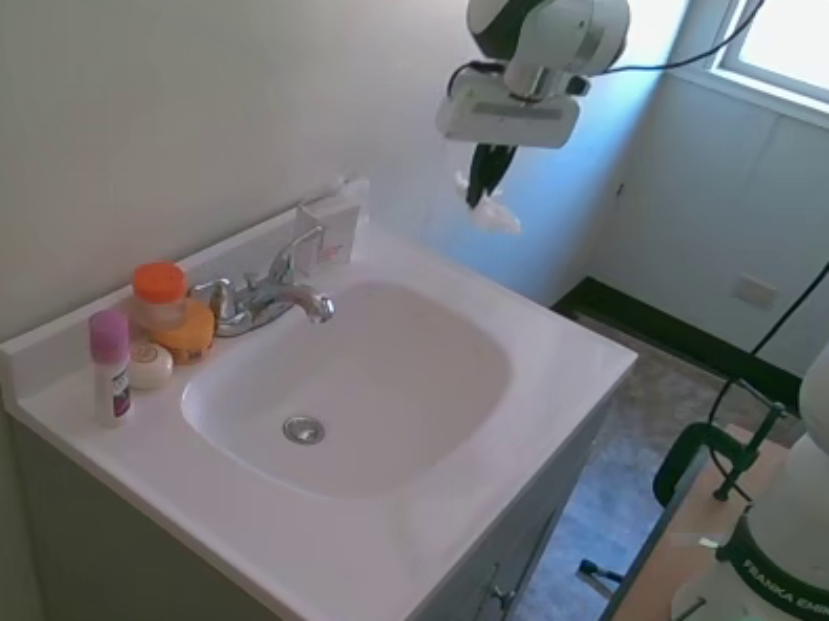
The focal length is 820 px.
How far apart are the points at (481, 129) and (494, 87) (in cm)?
5.4
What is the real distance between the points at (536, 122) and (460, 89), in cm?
13.0
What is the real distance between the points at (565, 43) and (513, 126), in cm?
18.8
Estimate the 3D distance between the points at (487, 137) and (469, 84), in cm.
8.2
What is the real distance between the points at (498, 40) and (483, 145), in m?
0.217
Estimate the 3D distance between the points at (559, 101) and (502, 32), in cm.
22.1
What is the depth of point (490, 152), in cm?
109.8
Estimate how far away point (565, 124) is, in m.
1.098
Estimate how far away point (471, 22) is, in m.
0.896
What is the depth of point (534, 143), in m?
1.104
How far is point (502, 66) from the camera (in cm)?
101.3
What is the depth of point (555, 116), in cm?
108.7
